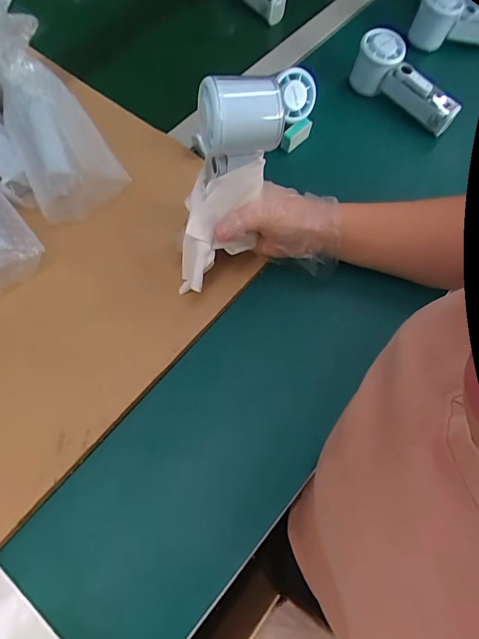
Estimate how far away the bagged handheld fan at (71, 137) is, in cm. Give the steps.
Opposite edges: (6, 56), (105, 203)
Actual size ≈ 19.6 cm
Size in pixels = √((105 − 6)² + (203 − 56)²) = 177 px
Focal length ≈ 430 px
Distance = focal length × actual size / size in pixels = 430 × 19.6 / 177 = 47.6 cm
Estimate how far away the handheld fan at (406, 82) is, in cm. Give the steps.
Opposite edges: (358, 52), (461, 110)
Actual size ≈ 15.8 cm
Size in pixels = √((461 − 358)² + (110 − 52)²) = 118 px
Distance = focal length × actual size / size in pixels = 430 × 15.8 / 118 = 57.6 cm
